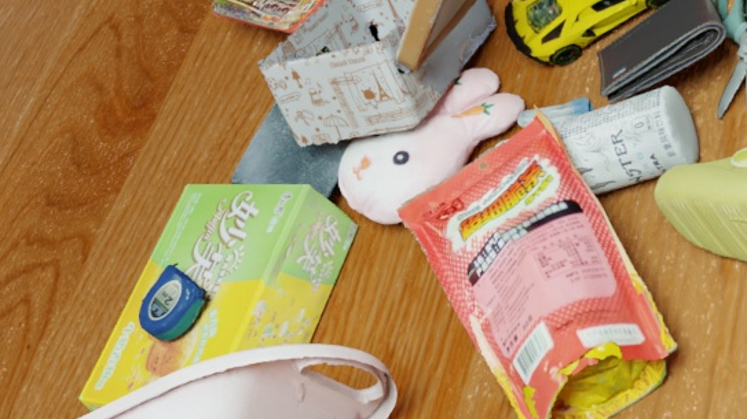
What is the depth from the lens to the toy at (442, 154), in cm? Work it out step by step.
Opposite edges: (348, 207), (499, 77)
Real span parallel to the image plane: about 15.8 cm
Span in pixels = sqrt((499 - 348)^2 + (207 - 77)^2) = 199 px
Focal length: about 1260 px
Distance from the camera = focal length * real span / span in pixels = 1260 * 15.8 / 199 = 100.0 cm
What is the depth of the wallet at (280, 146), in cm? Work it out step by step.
Opposite edges: (249, 143), (334, 191)
Real span parallel to the image plane: about 8.4 cm
Span in pixels = sqrt((334 - 249)^2 + (191 - 143)^2) = 98 px
Distance from the camera = focal length * real span / span in pixels = 1260 * 8.4 / 98 = 108.0 cm
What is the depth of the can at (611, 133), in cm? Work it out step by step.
Opposite edges: (566, 150), (693, 118)
Real span parallel to the image plane: about 9.2 cm
Span in pixels = sqrt((693 - 566)^2 + (150 - 118)^2) = 131 px
Distance from the camera = focal length * real span / span in pixels = 1260 * 9.2 / 131 = 88.5 cm
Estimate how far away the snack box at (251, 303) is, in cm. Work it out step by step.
Opposite edges: (82, 402), (356, 224)
Real span parallel to the image plane: about 26.2 cm
Span in pixels = sqrt((356 - 82)^2 + (402 - 224)^2) = 327 px
Distance from the camera = focal length * real span / span in pixels = 1260 * 26.2 / 327 = 101.0 cm
